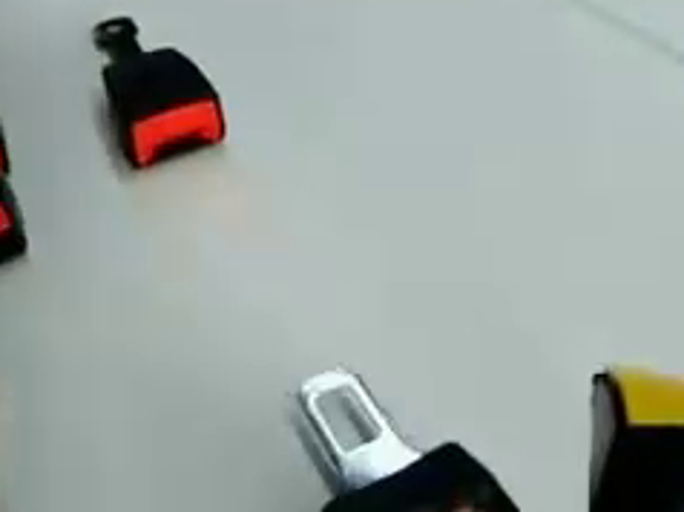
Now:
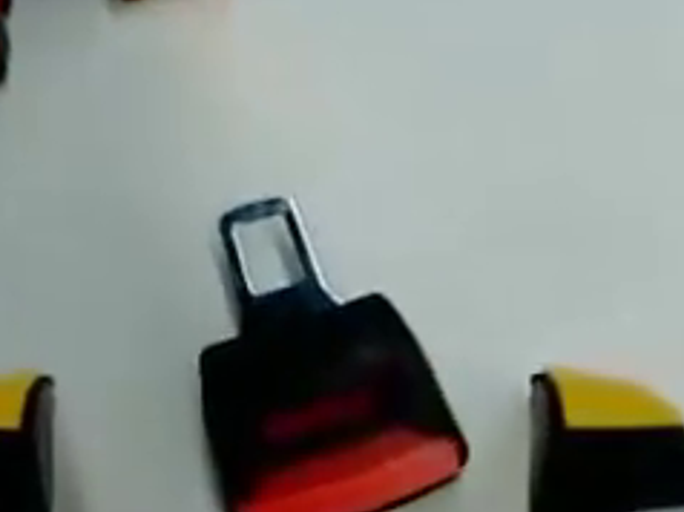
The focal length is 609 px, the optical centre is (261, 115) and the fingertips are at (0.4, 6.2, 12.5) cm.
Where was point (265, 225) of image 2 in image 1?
[334, 395]
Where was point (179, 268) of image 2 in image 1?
[258, 438]
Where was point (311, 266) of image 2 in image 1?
[384, 425]
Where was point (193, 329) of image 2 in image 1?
[284, 487]
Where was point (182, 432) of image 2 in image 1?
out of view
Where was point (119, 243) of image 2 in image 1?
[193, 418]
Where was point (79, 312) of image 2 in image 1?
[168, 481]
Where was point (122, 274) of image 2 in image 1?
[205, 447]
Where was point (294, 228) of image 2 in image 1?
[360, 395]
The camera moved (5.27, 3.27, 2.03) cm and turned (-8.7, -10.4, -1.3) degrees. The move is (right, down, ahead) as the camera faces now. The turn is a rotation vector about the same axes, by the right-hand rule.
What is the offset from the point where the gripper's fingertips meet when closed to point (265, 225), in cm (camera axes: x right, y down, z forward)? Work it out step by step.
Match in image 1: (334, 395)
Lens distortion: large, but it mostly cancels out here
With the camera's turn undone = (334, 395) rotated by (8.7, 10.4, 1.3) degrees = (437, 300)
Disparity in x = 437 - 265 = 172 px
Pixels from centre = 437 - 261 = 176 px
Depth = (focal length * move right - pixels from centre * move ahead) / disparity = (609 * 5.27 - 176 * 2.03) / 172 = (3209.43 - 357.28) / 172 = 2852.15 / 172 = 16.6 cm
Right of the camera = (x - centre x) * depth / focal length = (265 - 261) * 16.6 / 609 = 0.1 cm
Down from the camera = (y - centre y) * depth / focal length = (225 - 115) * 16.6 / 609 = 3.0 cm
From the fingertips = (right, down, depth) - fingertips = (0.1, 3.0, 16.6) - (0.4, 6.2, 12.5) = (-0.3, -3.2, 4.1) cm
Between the fingers? no
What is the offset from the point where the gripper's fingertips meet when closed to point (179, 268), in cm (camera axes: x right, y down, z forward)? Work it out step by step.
Match in image 1: (258, 438)
Lens distortion: large, but it mostly cancels out here
With the camera's turn undone = (258, 438) rotated by (8.7, 10.4, 1.3) degrees = (360, 332)
Disparity in x = 360 - 179 = 181 px
Pixels from centre = 360 - 261 = 99 px
Depth = (focal length * move right - pixels from centre * move ahead) / disparity = (609 * 5.27 - 99 * 2.03) / 181 = (3209.43 - 200.97) / 181 = 3008.46 / 181 = 16.6 cm
Right of the camera = (x - centre x) * depth / focal length = (179 - 261) * 16.6 / 609 = -2.2 cm
Down from the camera = (y - centre y) * depth / focal length = (268 - 115) * 16.6 / 609 = 4.2 cm
From the fingertips = (right, down, depth) - fingertips = (-2.2, 4.2, 16.6) - (0.4, 6.2, 12.5) = (-2.6, -2.0, 4.1) cm
Between the fingers? no
